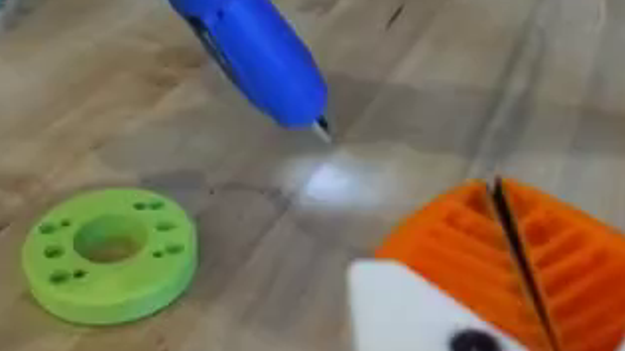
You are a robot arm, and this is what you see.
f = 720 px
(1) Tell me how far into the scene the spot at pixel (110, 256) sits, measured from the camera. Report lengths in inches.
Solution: Approximately 15.9 in.
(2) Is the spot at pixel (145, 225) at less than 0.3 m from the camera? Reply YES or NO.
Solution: NO.
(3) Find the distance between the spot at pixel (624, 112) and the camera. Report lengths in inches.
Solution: Approximately 22.3 in.
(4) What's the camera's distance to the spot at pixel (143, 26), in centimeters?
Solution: Approximately 63.4 cm.
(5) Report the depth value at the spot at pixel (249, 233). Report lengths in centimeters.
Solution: Approximately 42.9 cm.
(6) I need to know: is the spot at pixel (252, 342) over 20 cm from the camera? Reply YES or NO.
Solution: YES.
